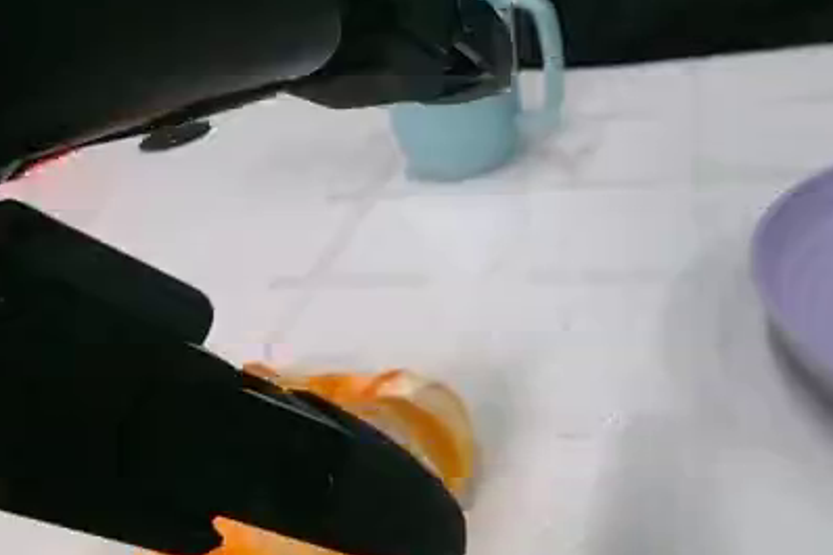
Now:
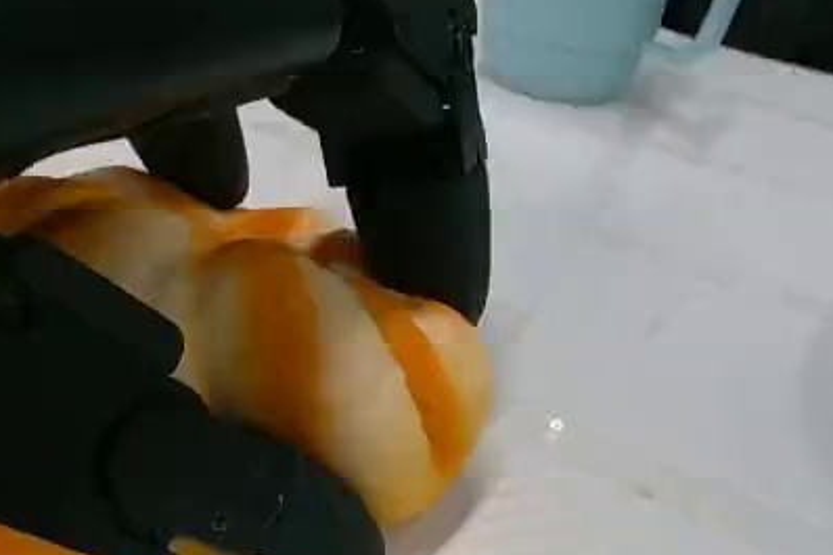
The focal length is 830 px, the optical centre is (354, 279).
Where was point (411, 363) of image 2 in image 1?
[399, 416]
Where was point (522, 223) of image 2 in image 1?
[462, 286]
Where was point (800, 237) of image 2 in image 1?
[651, 221]
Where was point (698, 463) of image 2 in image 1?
[593, 405]
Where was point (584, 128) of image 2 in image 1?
[492, 191]
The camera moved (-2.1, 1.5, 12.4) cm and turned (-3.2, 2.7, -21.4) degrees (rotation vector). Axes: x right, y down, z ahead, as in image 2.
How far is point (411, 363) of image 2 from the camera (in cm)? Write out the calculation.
Same point in image 1: (399, 416)
Lens distortion: small
With the camera's turn undone = (399, 416) rotated by (3.2, -2.7, 21.4) degrees = (316, 370)
Disparity in x = 316 - 411 = -95 px
Pixels from centre = 316 - 354 = -38 px
Depth = (focal length × move right - pixels from centre × move ahead) / disparity = (830 × (-2.1) - (-38) × 12.4) / (-95) = (-1743 - (-471.2)) / (-95) = -1271.8 / (-95) = 13.4 cm
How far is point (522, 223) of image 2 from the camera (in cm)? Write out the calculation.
Same point in image 1: (462, 286)
Lens distortion: small
With the camera's turn undone = (462, 286) rotated by (3.2, -2.7, 21.4) degrees = (422, 272)
Disparity in x = 422 - 522 = -100 px
Pixels from centre = 422 - 354 = 68 px
Depth = (focal length × move right - pixels from centre × move ahead) / disparity = (830 × (-2.1) - 68 × 12.4) / (-100) = (-1743 - 843.2) / (-100) = -2586.2 / (-100) = 25.9 cm
